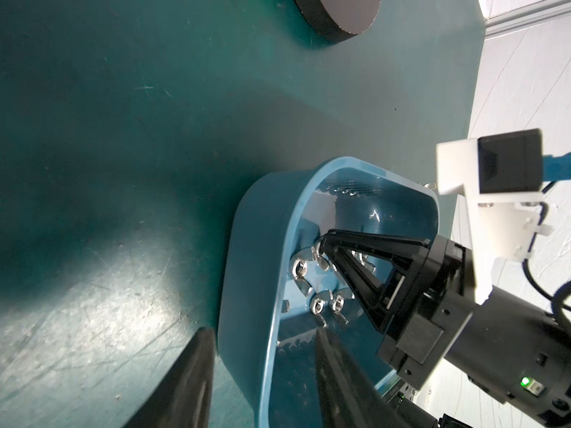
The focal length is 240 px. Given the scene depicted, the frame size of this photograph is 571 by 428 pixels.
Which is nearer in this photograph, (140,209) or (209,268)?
(140,209)

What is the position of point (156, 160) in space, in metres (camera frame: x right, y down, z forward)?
(-0.069, -0.027, 0.121)

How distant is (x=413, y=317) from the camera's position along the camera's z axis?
0.155 m

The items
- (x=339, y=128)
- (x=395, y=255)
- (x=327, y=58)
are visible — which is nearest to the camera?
(x=395, y=255)

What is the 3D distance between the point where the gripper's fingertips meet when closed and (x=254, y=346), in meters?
0.028

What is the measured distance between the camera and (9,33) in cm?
8.0

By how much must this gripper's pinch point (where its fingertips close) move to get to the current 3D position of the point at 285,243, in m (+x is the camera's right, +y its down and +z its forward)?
(0.007, -0.036, 0.014)

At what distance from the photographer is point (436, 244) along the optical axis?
17.5cm

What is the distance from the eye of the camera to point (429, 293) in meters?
0.164

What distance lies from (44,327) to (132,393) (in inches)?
2.38

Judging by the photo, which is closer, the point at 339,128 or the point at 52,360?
the point at 52,360

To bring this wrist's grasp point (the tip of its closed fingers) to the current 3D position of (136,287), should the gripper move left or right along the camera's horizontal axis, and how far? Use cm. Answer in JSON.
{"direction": "left", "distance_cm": 7.3}

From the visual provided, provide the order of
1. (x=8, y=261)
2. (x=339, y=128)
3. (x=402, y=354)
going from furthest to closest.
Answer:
(x=339, y=128), (x=402, y=354), (x=8, y=261)

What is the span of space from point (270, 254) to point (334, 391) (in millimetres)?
57

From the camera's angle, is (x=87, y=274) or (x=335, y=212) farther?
(x=335, y=212)

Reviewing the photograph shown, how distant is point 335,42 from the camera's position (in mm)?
208

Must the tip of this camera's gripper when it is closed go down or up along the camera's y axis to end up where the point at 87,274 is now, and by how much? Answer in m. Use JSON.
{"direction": "up", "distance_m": 0.022}

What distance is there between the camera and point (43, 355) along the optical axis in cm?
10.0

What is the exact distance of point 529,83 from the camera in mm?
562

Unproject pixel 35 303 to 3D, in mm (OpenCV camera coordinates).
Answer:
(-108, 36, 96)

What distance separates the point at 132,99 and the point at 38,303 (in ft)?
0.315

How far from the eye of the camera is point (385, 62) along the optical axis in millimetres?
274

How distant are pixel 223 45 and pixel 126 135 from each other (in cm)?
7.7

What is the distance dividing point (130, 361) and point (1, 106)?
0.125 metres

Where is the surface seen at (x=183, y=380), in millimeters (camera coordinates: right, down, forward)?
(-29, 44, 67)

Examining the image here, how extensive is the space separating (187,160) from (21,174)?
2.70 inches

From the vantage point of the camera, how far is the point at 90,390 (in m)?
0.115
